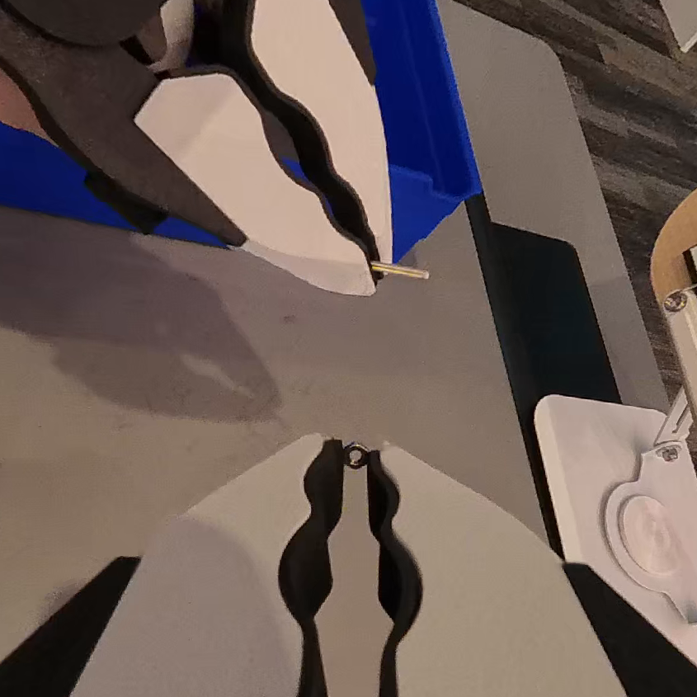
Q1. Depth-wise, how much farther is pixel [683, 88] than pixel [571, 498]?
A1. 2567 millimeters

Q2. What's the spatial distance between pixel [231, 329] and pixel [386, 251]?
A2. 205 millimeters

Q3. What's the distance between pixel [98, 670] and pixel [571, 498]?
A3. 444 millimeters

Q4. Tell me which of pixel [386, 251] and pixel [98, 670] is more distant from the lens.
A4. pixel [386, 251]

Q5. Can you tell how far pixel [231, 329] is from the camera?
A5. 418 millimeters

Q6. Estimate the camera's range to pixel [396, 612].
A6. 90 millimeters

